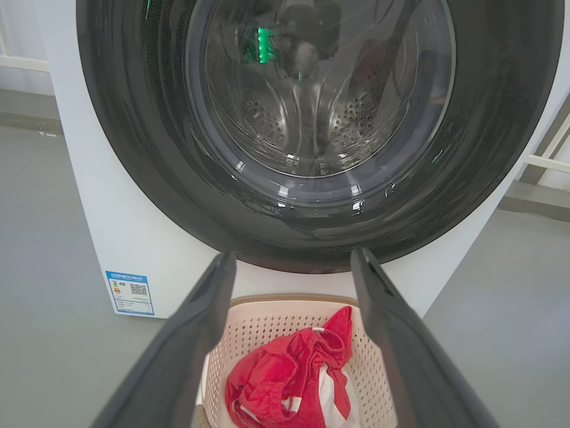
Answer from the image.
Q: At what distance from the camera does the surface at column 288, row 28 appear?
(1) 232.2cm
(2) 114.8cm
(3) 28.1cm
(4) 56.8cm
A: 3
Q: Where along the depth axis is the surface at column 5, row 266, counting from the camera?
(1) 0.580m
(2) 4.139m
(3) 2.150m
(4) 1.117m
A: 1
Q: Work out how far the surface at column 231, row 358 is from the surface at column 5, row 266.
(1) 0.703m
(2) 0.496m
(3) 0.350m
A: 2
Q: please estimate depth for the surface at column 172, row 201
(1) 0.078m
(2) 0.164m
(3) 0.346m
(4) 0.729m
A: 3
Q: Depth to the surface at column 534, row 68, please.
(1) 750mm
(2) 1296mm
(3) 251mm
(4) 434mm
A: 3
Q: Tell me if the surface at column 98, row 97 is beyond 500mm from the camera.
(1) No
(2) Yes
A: 1
